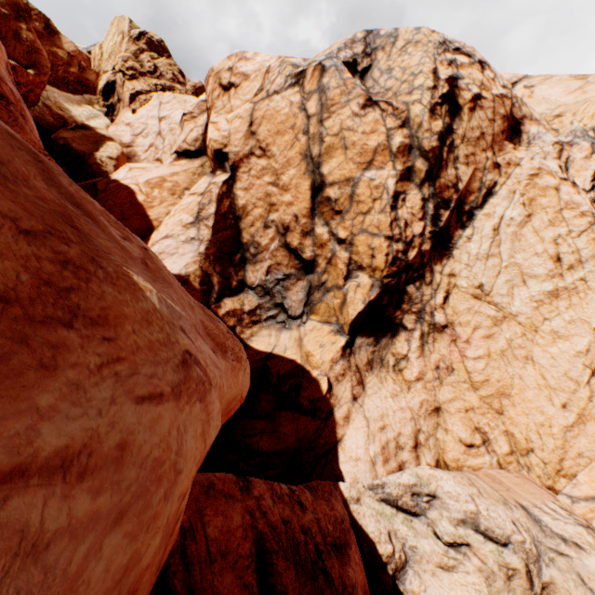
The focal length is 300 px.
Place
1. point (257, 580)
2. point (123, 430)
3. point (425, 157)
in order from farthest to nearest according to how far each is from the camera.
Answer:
point (425, 157)
point (257, 580)
point (123, 430)

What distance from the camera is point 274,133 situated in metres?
17.3

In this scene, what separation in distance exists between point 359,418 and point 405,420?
239cm

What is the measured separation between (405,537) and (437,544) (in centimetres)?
109

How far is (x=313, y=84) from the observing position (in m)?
16.4

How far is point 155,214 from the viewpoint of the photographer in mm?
19531

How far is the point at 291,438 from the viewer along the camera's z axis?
13195 millimetres

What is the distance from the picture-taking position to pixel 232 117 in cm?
1842

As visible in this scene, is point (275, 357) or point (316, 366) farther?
point (275, 357)

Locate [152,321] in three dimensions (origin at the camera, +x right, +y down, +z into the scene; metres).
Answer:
(-1.47, 0.24, 3.01)

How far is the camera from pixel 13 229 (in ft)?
7.01

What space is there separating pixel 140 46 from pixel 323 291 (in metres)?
51.6

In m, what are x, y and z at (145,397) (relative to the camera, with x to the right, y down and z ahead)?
(-1.27, 0.84, 2.49)

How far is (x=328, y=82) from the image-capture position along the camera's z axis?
15.9 metres

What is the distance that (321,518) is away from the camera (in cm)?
926

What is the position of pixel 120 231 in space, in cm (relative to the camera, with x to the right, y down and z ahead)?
(-298, -110, 501)

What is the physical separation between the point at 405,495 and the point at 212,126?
2237 centimetres

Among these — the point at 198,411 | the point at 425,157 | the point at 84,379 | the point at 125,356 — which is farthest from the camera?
the point at 425,157

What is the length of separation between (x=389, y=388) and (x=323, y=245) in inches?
338

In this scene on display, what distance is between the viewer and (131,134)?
35.9 metres

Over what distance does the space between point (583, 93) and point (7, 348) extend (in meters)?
63.8

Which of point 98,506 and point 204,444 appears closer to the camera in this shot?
point 98,506

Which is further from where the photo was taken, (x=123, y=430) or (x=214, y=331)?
(x=214, y=331)
